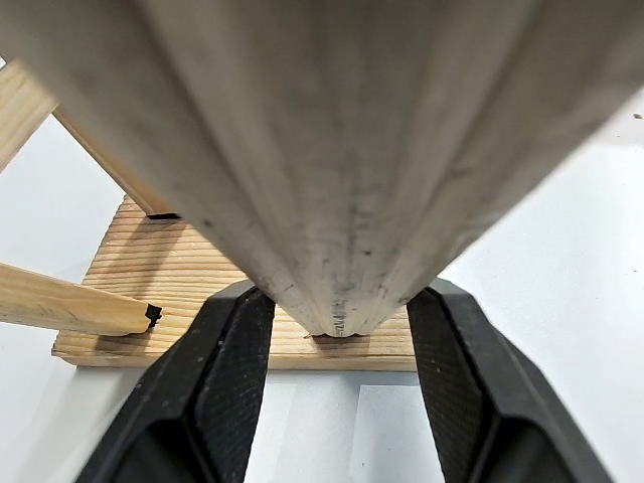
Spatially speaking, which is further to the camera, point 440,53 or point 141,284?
point 141,284

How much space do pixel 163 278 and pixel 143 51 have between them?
191 mm

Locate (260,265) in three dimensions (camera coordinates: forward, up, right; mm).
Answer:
(60, -1, -14)

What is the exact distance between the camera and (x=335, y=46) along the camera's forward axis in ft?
0.089

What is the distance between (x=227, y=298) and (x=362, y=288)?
33 mm

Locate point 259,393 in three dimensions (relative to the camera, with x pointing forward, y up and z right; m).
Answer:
(0.080, -0.035, -0.019)

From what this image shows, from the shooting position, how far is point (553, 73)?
3.0 centimetres

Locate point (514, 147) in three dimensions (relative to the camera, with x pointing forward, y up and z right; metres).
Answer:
(0.037, 0.014, 0.022)

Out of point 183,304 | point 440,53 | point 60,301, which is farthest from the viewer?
point 183,304

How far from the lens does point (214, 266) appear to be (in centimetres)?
19.3

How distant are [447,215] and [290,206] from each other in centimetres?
2.5

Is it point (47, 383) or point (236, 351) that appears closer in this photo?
point (236, 351)

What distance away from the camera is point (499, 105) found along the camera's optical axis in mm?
33

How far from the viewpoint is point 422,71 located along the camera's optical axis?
0.029 meters

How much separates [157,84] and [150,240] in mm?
214

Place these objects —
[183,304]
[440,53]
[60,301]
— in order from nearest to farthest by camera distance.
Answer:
[440,53] → [60,301] → [183,304]

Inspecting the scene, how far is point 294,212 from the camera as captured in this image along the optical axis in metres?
0.046

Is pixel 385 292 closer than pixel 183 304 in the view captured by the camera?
Yes

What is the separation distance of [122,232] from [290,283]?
0.700 ft

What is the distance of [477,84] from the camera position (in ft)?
0.101

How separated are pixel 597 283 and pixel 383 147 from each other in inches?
8.57

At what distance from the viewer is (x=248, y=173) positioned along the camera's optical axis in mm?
40

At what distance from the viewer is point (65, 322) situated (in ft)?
0.447
